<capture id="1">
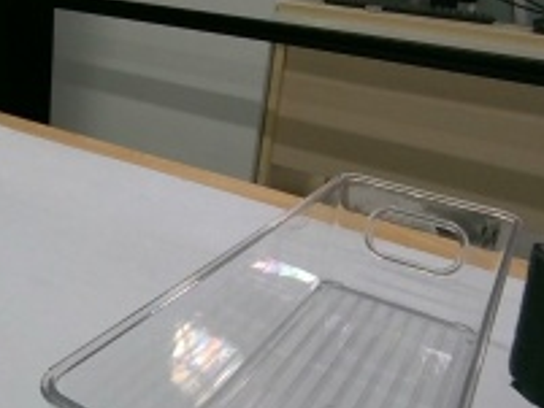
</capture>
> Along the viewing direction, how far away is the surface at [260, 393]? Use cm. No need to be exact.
27
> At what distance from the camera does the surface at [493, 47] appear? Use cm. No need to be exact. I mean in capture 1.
135
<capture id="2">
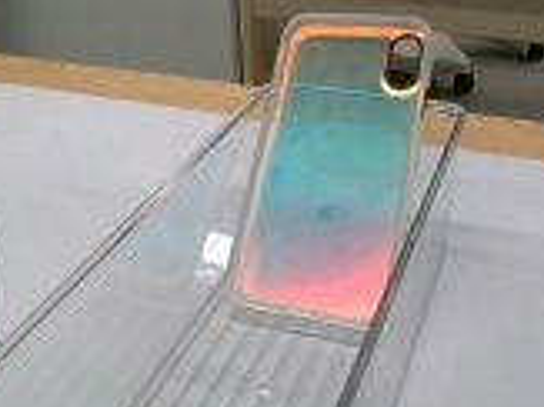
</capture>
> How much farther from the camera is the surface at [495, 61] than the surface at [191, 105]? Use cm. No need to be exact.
160
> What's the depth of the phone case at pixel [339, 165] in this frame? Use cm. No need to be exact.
33
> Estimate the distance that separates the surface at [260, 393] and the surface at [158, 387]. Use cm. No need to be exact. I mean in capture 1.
7
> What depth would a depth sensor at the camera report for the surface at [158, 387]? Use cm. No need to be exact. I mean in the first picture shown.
20
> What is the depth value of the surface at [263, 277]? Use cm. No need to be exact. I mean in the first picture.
28
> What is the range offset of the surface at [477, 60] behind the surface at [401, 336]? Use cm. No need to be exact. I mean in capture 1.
74
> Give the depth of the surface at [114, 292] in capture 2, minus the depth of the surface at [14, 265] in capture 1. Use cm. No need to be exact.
-9
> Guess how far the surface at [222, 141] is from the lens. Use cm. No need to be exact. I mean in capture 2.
32
